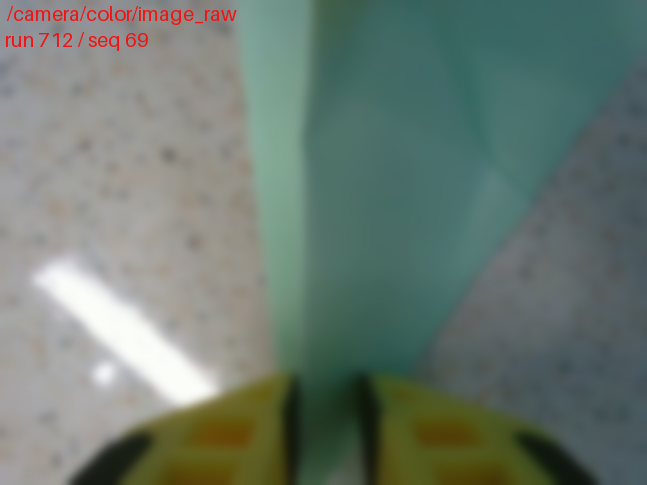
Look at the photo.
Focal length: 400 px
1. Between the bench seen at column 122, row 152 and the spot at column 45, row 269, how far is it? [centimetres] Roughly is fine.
4 cm
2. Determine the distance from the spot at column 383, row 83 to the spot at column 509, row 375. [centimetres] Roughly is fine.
8 cm
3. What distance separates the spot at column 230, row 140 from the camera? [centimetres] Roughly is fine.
10 cm
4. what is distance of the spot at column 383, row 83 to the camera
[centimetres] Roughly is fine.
10 cm
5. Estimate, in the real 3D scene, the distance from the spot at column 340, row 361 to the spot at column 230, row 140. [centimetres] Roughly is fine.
6 cm
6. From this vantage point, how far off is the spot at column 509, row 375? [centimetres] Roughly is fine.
10 cm
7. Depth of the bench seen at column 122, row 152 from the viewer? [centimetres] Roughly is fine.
11 cm
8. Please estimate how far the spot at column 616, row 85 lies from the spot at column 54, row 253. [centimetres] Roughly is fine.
15 cm
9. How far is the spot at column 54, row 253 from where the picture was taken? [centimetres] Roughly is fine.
11 cm
